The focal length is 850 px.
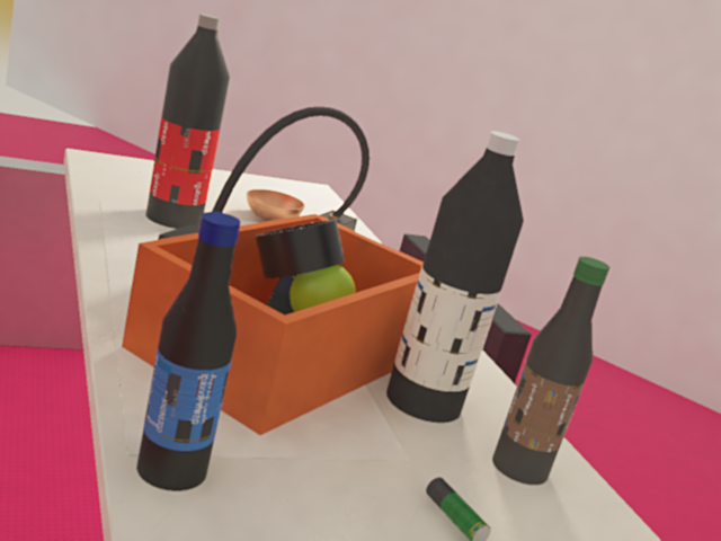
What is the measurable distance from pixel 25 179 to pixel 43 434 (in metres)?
0.732

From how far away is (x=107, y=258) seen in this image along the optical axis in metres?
1.108

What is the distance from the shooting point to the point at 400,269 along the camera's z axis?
1.030 metres

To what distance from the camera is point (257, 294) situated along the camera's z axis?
1048 mm

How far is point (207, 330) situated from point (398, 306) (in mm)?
332

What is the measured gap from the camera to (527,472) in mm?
839

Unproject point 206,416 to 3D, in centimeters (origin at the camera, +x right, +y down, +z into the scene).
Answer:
(-12.4, 11.8, 68.3)

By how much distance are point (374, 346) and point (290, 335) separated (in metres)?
0.177

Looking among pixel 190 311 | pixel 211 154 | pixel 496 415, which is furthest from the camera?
pixel 211 154

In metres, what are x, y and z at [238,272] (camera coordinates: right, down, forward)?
(-0.144, 0.002, 0.997)

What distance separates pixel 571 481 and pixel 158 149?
75.4 centimetres

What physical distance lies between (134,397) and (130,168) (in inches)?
30.57

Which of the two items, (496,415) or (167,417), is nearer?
(167,417)

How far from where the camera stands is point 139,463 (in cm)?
70.7

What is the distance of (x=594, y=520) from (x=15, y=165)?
6.856 ft

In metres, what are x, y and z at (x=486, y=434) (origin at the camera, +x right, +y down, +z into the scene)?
(0.137, 0.178, 0.919)

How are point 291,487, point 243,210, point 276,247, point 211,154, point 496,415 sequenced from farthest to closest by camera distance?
point 243,210 > point 211,154 > point 496,415 > point 276,247 > point 291,487

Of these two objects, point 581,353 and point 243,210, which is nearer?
point 581,353

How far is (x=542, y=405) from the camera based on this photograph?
0.815 metres

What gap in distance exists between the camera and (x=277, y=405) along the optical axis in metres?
0.811

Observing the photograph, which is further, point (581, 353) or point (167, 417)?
point (581, 353)

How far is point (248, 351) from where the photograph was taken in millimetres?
798

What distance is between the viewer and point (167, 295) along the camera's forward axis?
0.849 metres
